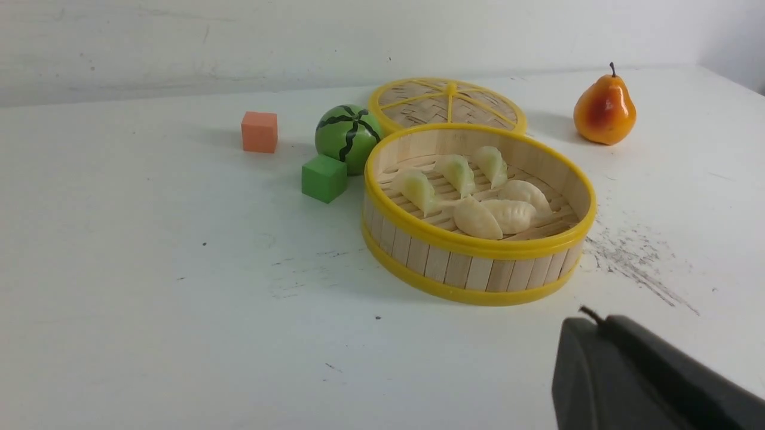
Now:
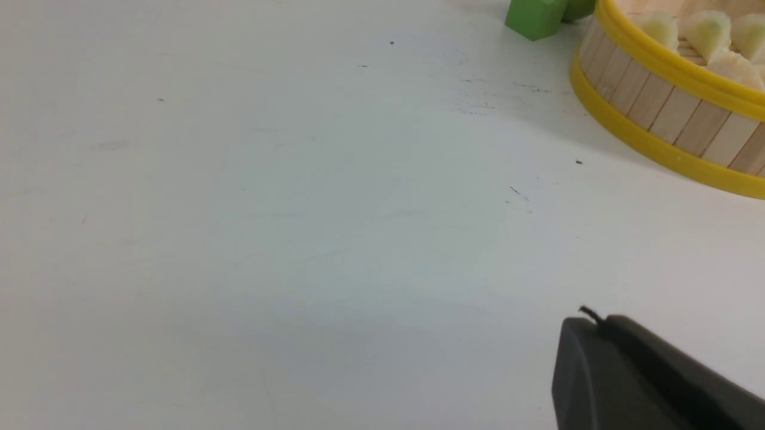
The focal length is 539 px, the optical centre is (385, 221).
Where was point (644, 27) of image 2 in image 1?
[405, 188]
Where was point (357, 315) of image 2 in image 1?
out of view
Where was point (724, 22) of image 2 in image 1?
[464, 163]
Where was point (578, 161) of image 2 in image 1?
[377, 317]
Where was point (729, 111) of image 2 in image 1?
[470, 256]
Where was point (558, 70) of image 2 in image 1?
[352, 227]
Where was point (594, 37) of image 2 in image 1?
[369, 205]
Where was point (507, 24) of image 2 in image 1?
[304, 192]
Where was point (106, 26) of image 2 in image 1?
out of view
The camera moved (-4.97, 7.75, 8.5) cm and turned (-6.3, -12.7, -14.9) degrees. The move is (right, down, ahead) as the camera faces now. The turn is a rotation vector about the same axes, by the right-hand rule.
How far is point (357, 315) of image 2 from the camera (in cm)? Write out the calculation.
Same point in image 1: out of view, so can't triangulate
Depth by eye ≈ 24.1 cm
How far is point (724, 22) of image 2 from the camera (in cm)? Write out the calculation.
Same point in image 1: (464, 163)
Lens distortion: small
With the camera's turn undone = (464, 163) rotated by (6.3, 12.7, 14.9) degrees = (615, 137)
Shift in y = 137 − 22 = 115 px
Pixels from centre = 137 − 221 = -84 px
Depth = (focal length × move down − pixels from centre × move ahead) ÷ shift = (539 × 7.75 − (-84) × 8.5) ÷ 115 = (4177.25 − (-714)) ÷ 115 = 4891.25 ÷ 115 = 42.5 cm
